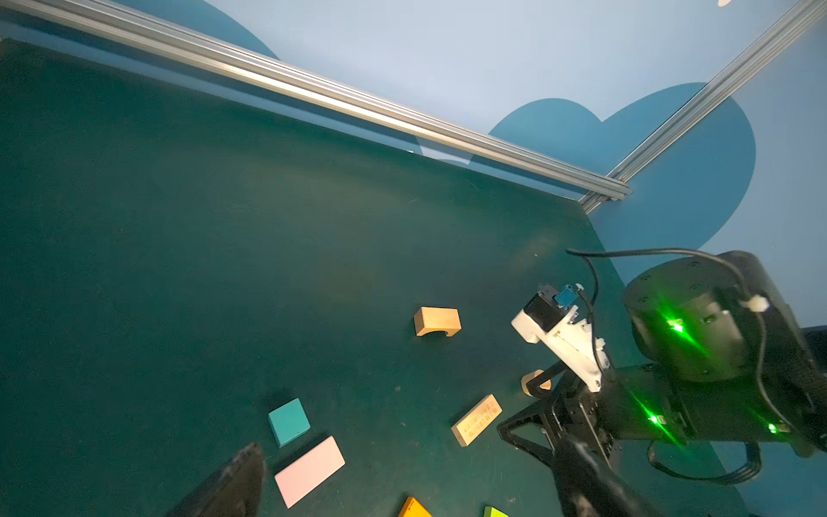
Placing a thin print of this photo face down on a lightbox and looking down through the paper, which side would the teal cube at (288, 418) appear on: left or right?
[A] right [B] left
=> [A] right
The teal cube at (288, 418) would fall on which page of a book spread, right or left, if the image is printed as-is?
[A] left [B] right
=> [A] left
